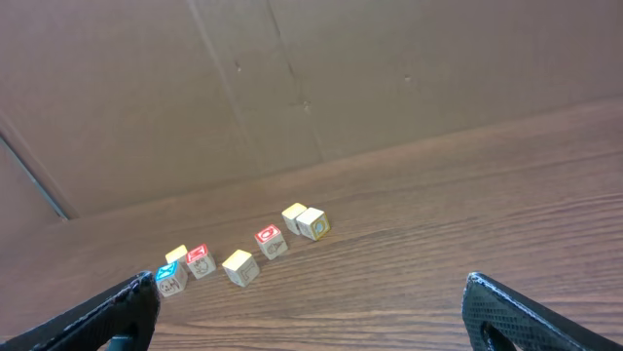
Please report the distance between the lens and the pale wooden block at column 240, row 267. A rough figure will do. about 15 inches
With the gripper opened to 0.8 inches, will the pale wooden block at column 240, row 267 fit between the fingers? no
